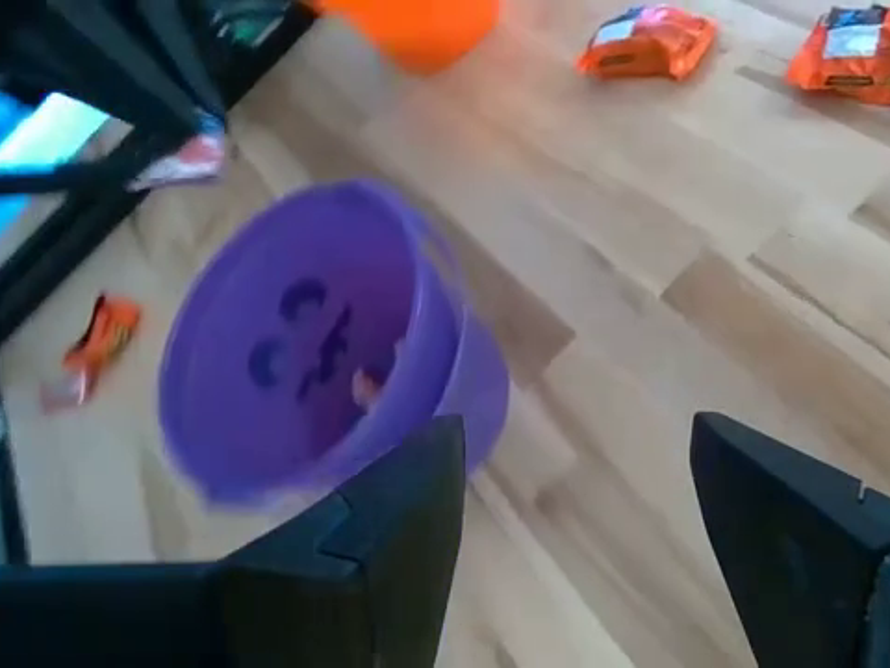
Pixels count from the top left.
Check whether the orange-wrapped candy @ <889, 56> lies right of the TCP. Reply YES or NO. YES
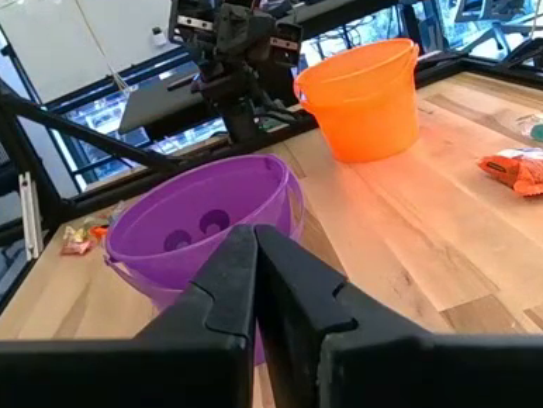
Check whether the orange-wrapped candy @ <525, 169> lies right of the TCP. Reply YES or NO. YES
